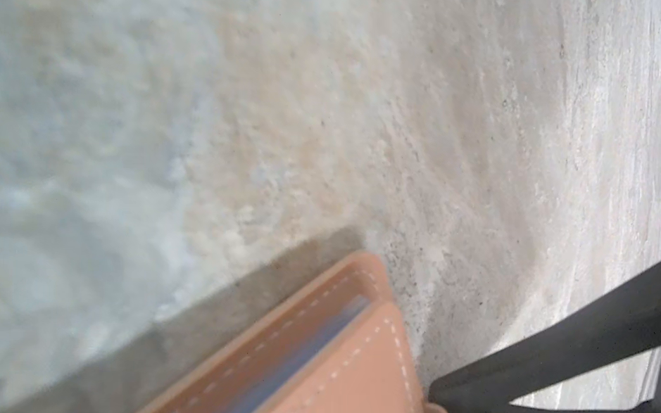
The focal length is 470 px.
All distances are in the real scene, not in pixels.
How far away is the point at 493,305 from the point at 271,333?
8.7cm

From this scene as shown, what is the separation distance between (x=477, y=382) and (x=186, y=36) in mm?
84

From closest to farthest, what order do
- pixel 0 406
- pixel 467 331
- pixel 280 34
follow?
pixel 0 406, pixel 280 34, pixel 467 331

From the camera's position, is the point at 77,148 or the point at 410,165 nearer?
the point at 77,148

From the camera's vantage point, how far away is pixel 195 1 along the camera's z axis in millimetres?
73

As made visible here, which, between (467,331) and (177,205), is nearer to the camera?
(177,205)

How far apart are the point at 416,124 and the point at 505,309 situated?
0.237 feet

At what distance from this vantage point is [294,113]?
84 mm

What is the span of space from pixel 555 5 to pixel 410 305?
13.3 centimetres

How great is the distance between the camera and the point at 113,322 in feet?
0.208

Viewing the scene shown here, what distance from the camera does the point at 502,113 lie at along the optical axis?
0.144 meters

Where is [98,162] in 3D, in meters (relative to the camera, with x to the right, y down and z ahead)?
(-0.026, -0.004, 0.064)

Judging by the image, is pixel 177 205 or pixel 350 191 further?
pixel 350 191

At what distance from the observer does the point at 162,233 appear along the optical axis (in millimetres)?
68

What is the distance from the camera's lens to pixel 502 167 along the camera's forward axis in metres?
0.144

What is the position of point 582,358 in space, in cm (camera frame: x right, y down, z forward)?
(5.6, 3.1, 9.3)

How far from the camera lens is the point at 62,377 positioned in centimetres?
6.0

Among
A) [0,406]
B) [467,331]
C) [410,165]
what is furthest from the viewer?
[467,331]

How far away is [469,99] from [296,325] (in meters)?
0.078

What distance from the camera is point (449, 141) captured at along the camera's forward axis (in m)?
0.120

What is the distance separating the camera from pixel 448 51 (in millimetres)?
119

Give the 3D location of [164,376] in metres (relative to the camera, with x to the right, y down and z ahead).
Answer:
(-0.022, 0.022, 0.067)

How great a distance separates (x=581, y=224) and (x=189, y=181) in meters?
0.203
